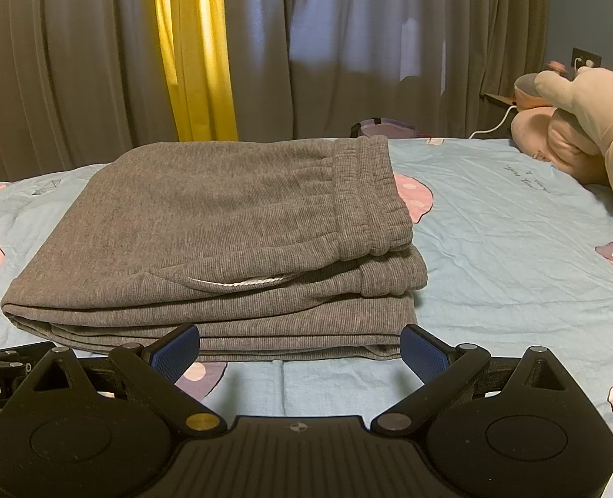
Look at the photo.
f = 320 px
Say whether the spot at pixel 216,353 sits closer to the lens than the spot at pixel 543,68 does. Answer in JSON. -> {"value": true}
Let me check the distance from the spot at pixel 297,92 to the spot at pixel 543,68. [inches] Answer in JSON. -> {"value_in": 45.9}
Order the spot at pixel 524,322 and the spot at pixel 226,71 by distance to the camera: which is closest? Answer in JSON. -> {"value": "spot at pixel 524,322"}
